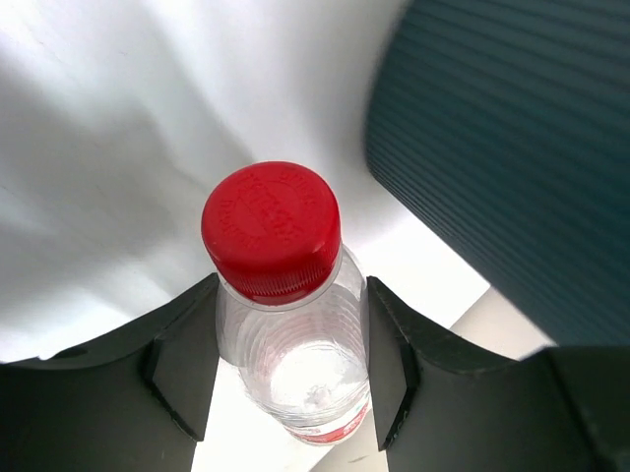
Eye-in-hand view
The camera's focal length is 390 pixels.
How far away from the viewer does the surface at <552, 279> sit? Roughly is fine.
Roughly 0.14 m.

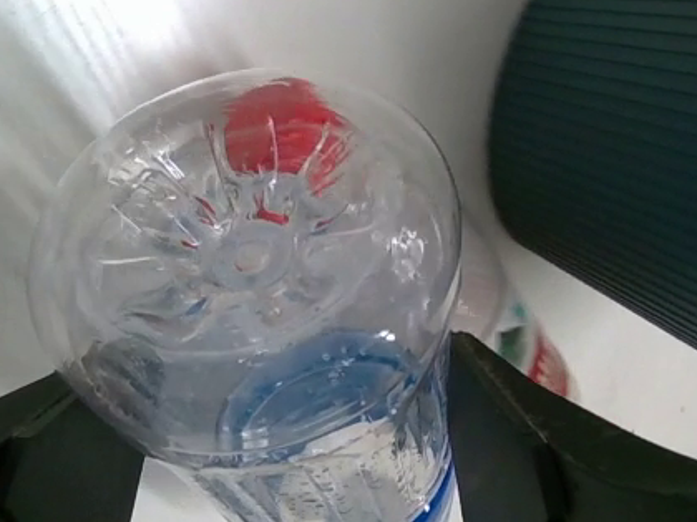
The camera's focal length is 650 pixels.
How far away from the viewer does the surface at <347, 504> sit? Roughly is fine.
Roughly 0.14 m.

